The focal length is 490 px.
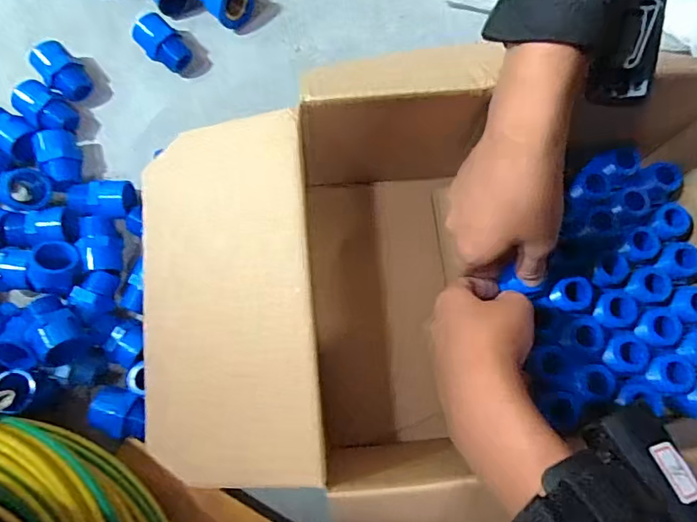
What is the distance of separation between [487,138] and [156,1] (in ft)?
1.10

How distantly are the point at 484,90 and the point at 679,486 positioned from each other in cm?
22.8

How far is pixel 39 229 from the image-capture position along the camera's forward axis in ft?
1.24

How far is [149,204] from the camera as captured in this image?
30.1 centimetres

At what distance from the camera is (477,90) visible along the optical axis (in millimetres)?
298

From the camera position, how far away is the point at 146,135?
0.42 metres

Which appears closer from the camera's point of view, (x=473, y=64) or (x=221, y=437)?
(x=221, y=437)

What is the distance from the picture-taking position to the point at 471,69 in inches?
12.53

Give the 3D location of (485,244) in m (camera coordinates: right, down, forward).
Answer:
(0.085, -0.010, 0.301)

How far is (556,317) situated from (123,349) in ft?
1.03

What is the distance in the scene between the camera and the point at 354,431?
36.0 cm

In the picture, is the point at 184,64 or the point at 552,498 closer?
the point at 552,498

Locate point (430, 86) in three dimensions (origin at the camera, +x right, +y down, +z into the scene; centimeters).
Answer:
(5.0, -10.7, 29.7)

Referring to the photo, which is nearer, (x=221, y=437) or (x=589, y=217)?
(x=221, y=437)

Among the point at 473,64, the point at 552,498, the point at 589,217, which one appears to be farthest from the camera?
the point at 589,217

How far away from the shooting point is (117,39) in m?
0.45

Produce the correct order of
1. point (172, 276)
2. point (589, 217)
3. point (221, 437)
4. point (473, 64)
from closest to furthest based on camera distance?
point (221, 437) < point (172, 276) < point (473, 64) < point (589, 217)

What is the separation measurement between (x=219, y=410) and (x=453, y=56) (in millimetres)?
286

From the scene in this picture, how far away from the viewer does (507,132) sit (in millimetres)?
266

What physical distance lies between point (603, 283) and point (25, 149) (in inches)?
18.37

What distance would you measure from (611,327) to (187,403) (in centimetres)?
29.2

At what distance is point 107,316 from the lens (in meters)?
0.37

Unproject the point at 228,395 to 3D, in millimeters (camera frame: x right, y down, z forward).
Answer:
(-66, 74, 268)
